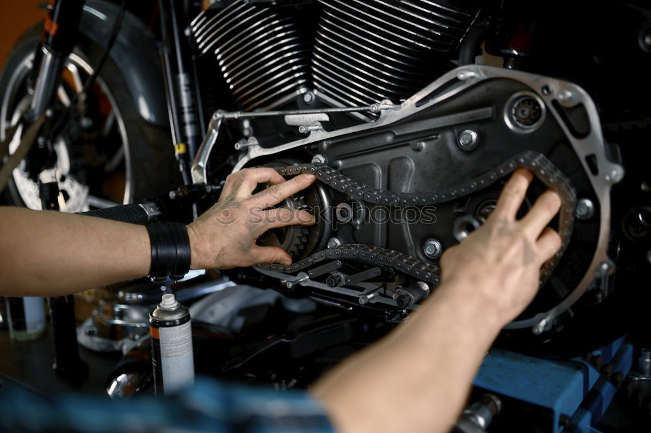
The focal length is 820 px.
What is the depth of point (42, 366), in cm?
152.7
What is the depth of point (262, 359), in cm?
129.6
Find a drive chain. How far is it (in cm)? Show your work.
Pixel: (428, 198)
Endpoints: (256, 265), (573, 193)
Apparent size = √((573 - 256)² + (265 - 193)²) = 325 px
Physical size ≈ 44.7 cm
Depth = focal length × physical size / apparent size = 820 × 44.7 / 325 = 112.8 cm
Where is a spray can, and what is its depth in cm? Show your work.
Pixel: (171, 346)
Endpoints: (168, 293), (172, 391)
Apparent size = √((172 - 168)² + (391 - 293)²) = 98 px
Physical size ≈ 14.0 cm
Depth = focal length × physical size / apparent size = 820 × 14.0 / 98 = 117.1 cm
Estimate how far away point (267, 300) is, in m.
1.557
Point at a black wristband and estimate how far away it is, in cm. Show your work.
Pixel: (168, 251)
Endpoints: (168, 222), (169, 277)
Apparent size = √((169 - 168)² + (277 - 222)²) = 55 px
Physical size ≈ 7.6 cm
Depth = focal length × physical size / apparent size = 820 × 7.6 / 55 = 113.3 cm
